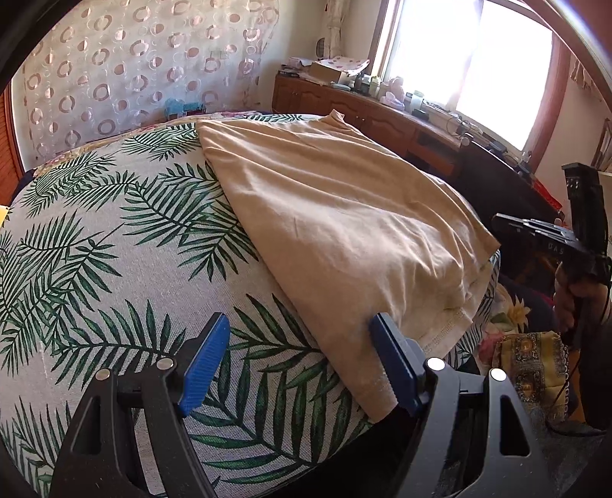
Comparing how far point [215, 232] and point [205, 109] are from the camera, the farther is point [205, 109].
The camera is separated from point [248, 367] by 124 millimetres.
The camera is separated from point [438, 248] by 179 millimetres.
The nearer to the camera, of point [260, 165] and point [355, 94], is point [260, 165].
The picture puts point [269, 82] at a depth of 1750 millimetres.
